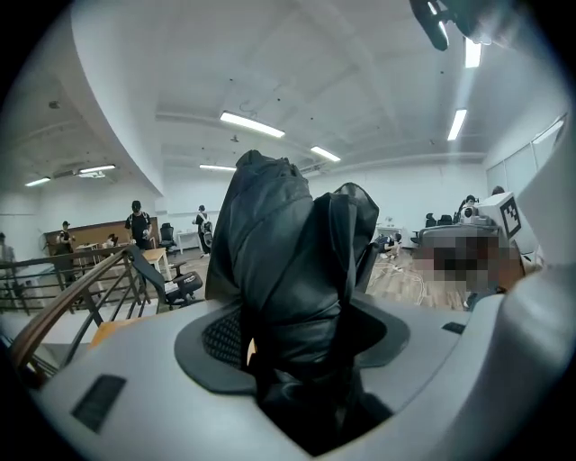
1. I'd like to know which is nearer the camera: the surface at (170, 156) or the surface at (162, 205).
The surface at (170, 156)
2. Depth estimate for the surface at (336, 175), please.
~18.4 feet
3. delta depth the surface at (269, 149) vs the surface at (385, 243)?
~4.2 feet
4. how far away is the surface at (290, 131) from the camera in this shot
~11.9 feet
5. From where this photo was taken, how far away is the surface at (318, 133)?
~12.6 feet
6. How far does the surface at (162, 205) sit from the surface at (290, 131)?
~17.2 feet
